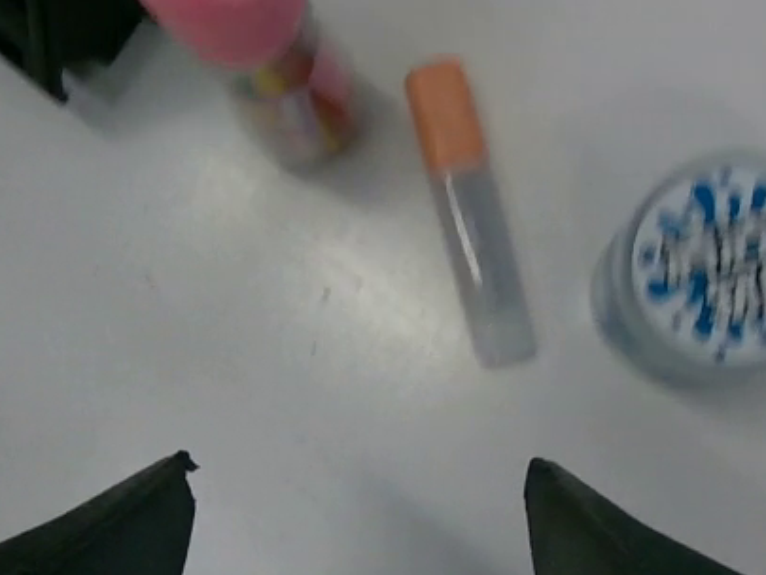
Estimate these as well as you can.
How far forward until the jaws are level with the orange marker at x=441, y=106? Tell me briefly.

178 mm forward.

I'm aiming for the orange marker: left or right from here? Tell me briefly.

Right for the orange marker.

